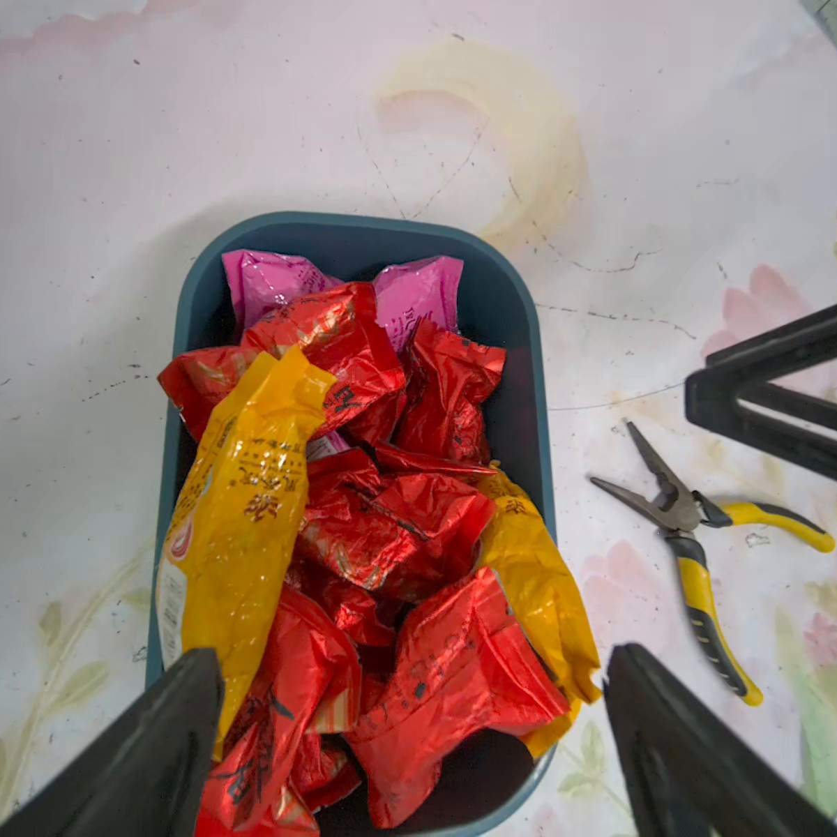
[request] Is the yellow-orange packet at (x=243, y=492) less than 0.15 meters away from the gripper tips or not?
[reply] yes
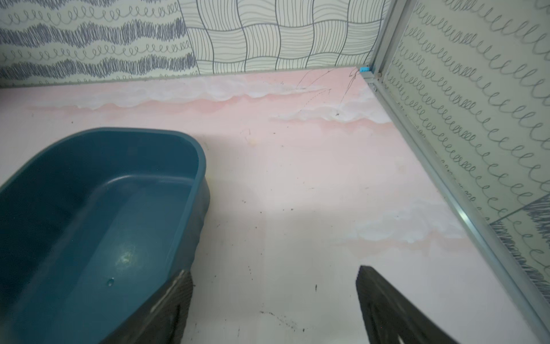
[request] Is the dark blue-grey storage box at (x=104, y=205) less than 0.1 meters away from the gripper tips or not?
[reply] no
